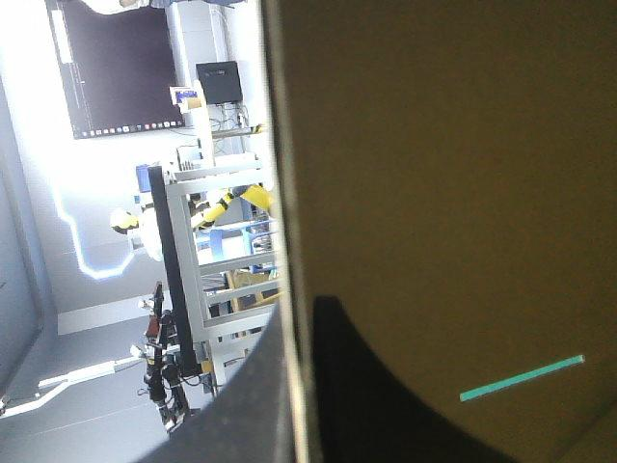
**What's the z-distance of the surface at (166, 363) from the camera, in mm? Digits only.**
2618

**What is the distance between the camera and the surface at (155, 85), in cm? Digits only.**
600.7

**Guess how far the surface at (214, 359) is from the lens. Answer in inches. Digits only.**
99.4

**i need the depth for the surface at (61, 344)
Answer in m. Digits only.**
5.770

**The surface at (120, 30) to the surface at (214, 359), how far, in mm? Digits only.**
4709

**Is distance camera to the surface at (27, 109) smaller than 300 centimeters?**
No.

